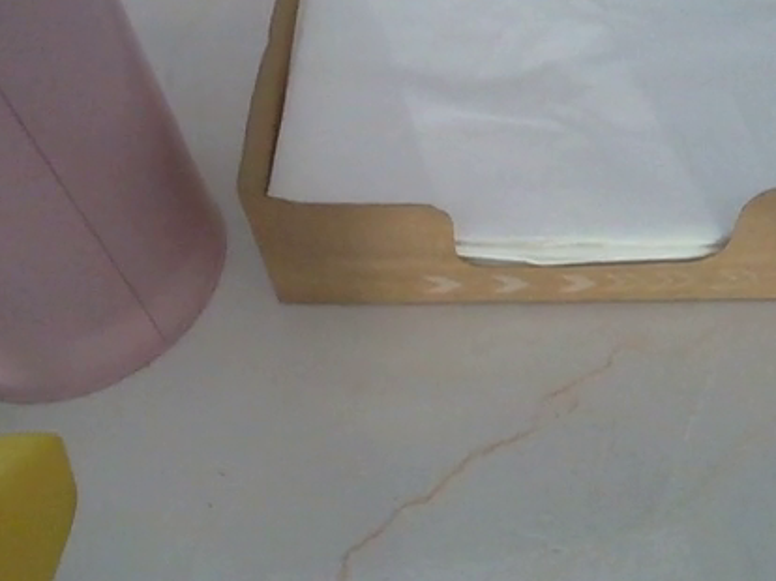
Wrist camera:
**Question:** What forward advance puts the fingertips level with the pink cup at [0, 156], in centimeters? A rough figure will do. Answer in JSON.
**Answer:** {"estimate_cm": 8}

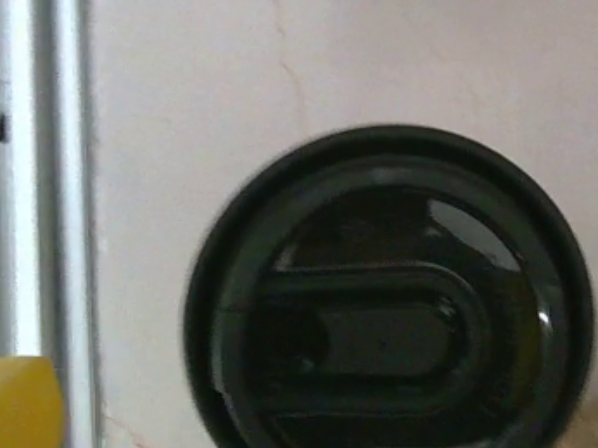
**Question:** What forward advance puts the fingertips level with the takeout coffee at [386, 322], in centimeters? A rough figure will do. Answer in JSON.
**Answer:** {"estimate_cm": 4}

